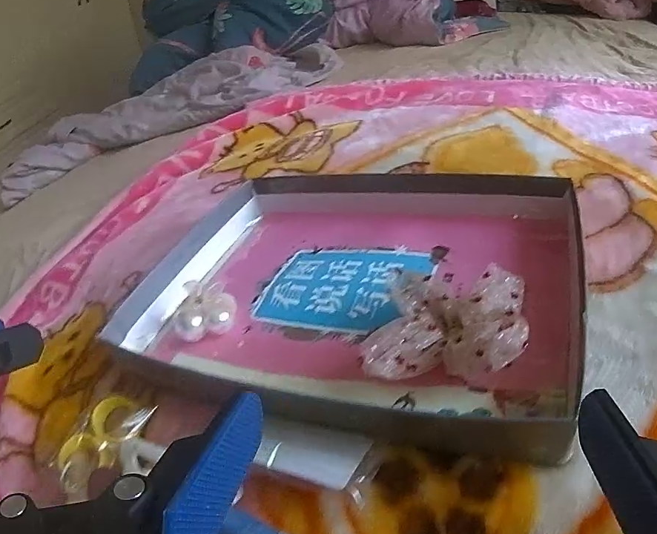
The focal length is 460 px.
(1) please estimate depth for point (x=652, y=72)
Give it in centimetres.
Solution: 66.5 centimeters
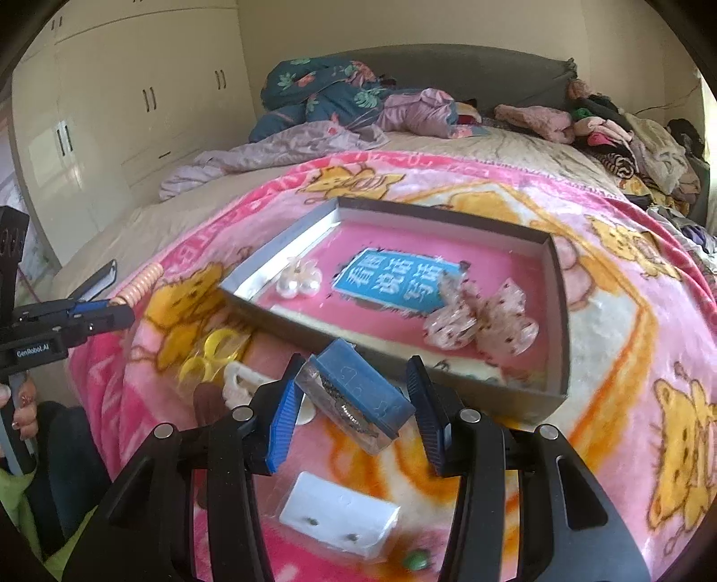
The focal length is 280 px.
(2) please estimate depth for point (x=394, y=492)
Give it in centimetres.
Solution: 13.8 centimeters
